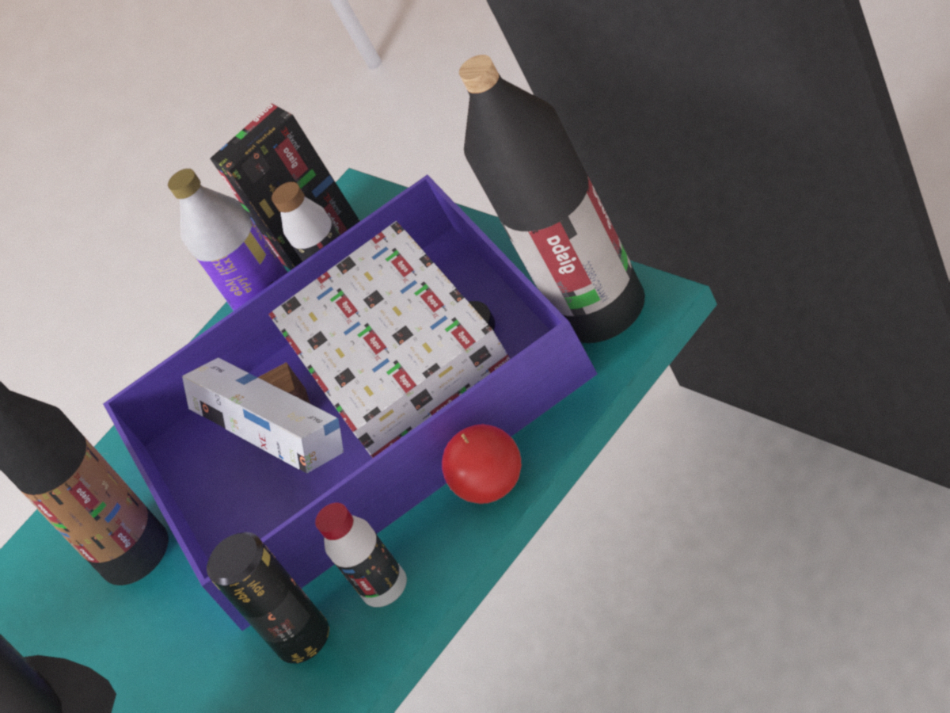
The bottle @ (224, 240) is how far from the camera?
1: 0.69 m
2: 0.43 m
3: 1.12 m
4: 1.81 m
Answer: 4
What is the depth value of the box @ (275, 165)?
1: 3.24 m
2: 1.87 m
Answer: 2
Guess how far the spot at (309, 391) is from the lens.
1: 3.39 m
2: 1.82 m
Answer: 2
